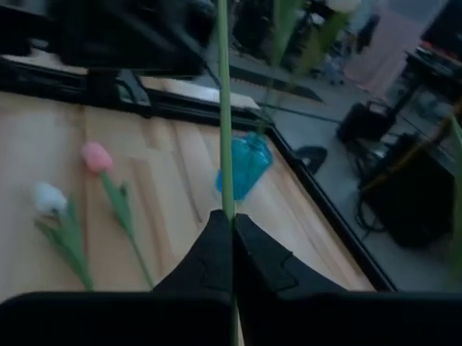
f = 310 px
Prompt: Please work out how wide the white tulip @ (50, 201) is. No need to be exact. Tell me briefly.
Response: The white tulip @ (50, 201): about 34mm.

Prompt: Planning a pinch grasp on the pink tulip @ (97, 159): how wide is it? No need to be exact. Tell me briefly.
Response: Roughly 31mm.

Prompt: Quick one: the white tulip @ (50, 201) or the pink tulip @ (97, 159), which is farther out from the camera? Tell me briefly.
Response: The pink tulip lies farther out.

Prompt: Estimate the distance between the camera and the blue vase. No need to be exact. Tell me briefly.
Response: Its depth is about 442mm.

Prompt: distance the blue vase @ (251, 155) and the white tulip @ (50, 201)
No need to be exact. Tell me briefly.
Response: 263mm or so.

